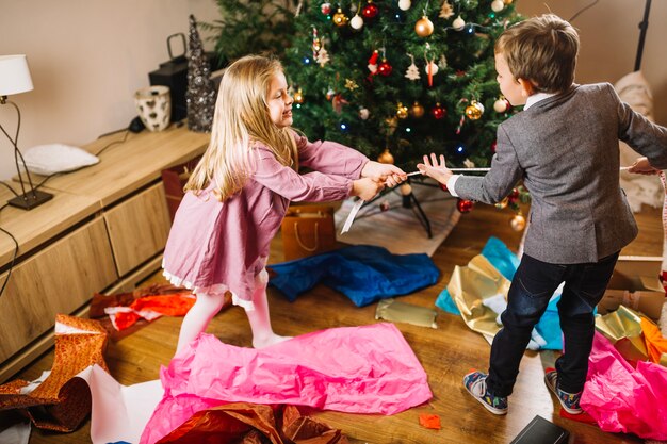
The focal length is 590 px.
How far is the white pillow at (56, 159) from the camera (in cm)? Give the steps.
Opposite edges: (28, 169), (98, 157)
True size ≈ 31.6 cm
Size in the image = √((98 - 28)² + (169 - 157)²) = 71 px
Distance from the camera = focal length × true size / size in the image = 590 × 31.6 / 71 = 262.6 cm
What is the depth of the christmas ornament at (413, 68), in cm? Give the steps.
Opposite edges: (413, 55), (408, 79)
True size ≈ 9.9 cm
Size in the image = √((413 - 408)² + (79 - 55)²) = 25 px
Distance from the camera = focal length × true size / size in the image = 590 × 9.9 / 25 = 233.6 cm
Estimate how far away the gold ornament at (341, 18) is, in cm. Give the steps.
Opposite edges: (335, 12), (345, 25)
True size ≈ 6.7 cm
Size in the image = √((345 - 335)² + (25 - 12)²) = 16 px
Distance from the camera = focal length × true size / size in the image = 590 × 6.7 / 16 = 247.1 cm
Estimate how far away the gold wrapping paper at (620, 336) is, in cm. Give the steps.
Opposite edges: (620, 305), (632, 362)
True size ≈ 20.9 cm
Size in the image = √((632 - 620)² + (362 - 305)²) = 58 px
Distance from the camera = focal length × true size / size in the image = 590 × 20.9 / 58 = 212.6 cm
